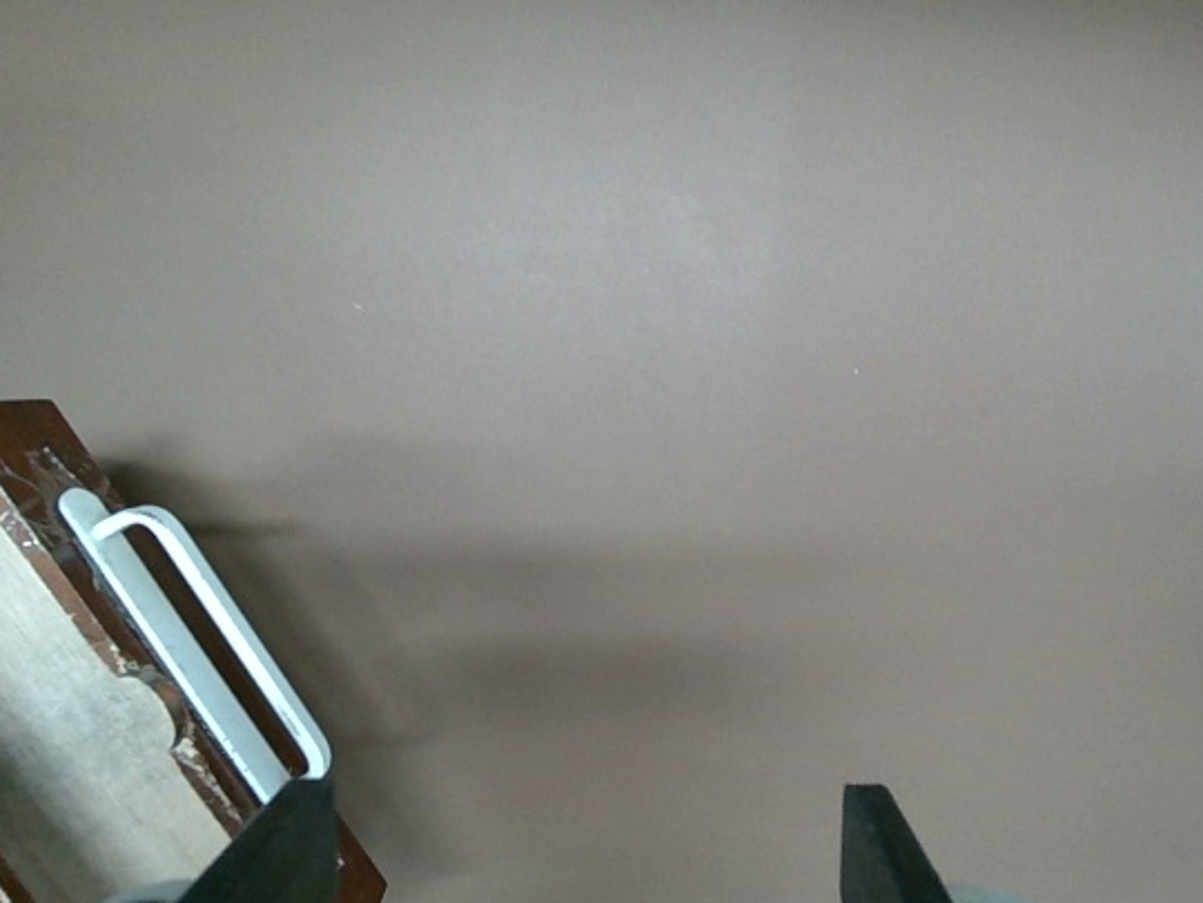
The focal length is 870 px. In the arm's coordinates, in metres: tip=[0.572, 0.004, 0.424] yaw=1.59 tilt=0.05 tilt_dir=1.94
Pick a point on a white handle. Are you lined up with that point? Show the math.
White handle: pixel (96, 529)
Going straight down, the gripper lands at: (595, 460)
Offset right in the picture ~ -0.238 m
Offset up in the picture ~ -0.006 m
Picture right, in the arm's axes = (cos(yaw), sin(yaw)) = (cos(1.59), sin(1.59)) = (-0.019, 1.000)
Picture up, in the arm's axes = (-sin(yaw), cos(yaw)) = (-1.000, -0.019)
Move = offset right * picture right + offset up * picture up = -0.238 * (-0.019, 1.000) + (-0.006) * (-1.000, -0.019) = (0.011, -0.238) m
Target = tip + move = (0.572, 0.004) + (0.011, -0.238) = (0.583, -0.234) m
Length of the move = sqrt(0.011**2 + (-0.238)**2) = 0.238 m
Lined up (within 0.02 m)? 0.238 >= 0.02, so no
